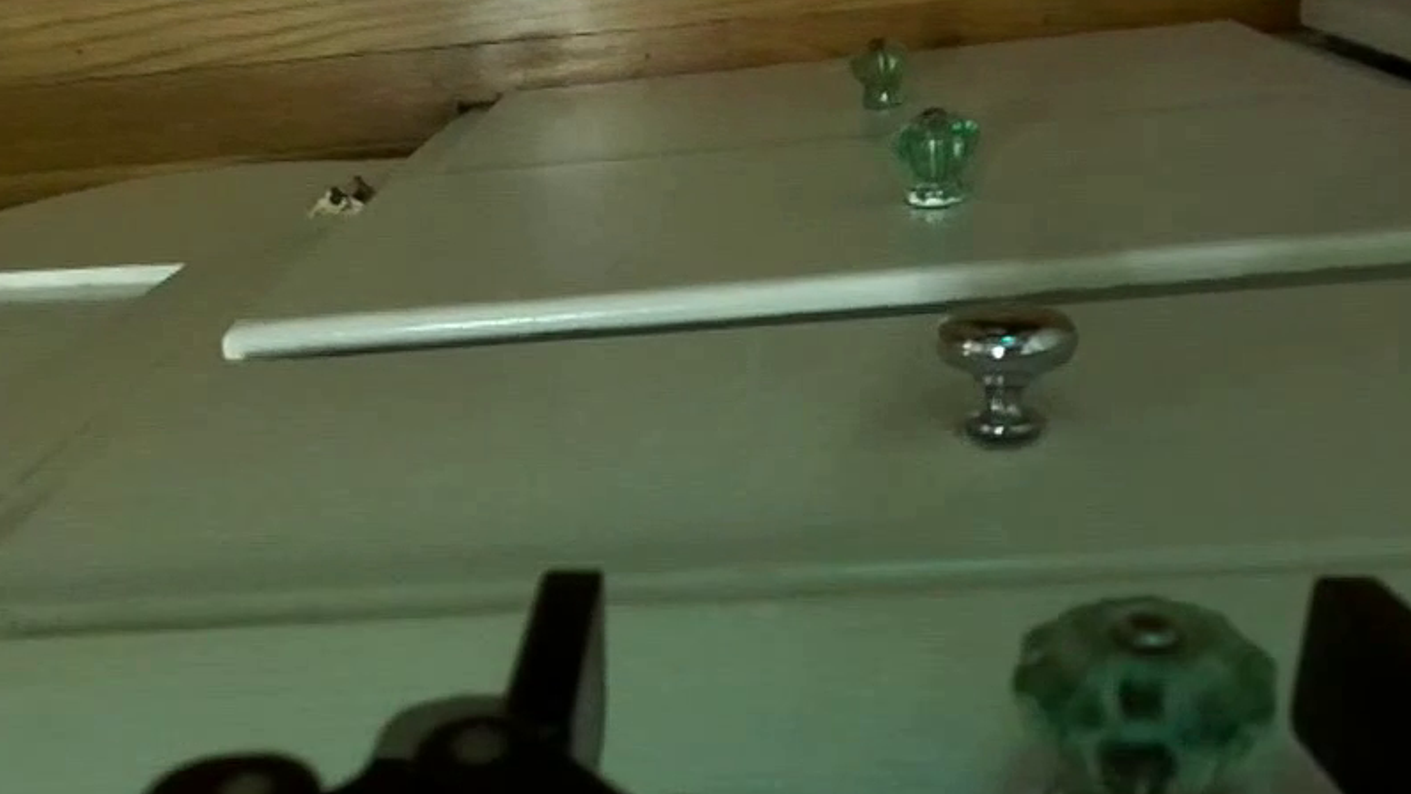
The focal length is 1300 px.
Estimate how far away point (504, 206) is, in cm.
53.6
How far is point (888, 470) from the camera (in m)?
0.289
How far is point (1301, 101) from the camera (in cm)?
55.5
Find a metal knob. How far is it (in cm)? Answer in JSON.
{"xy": [1002, 374], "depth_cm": 28.5}
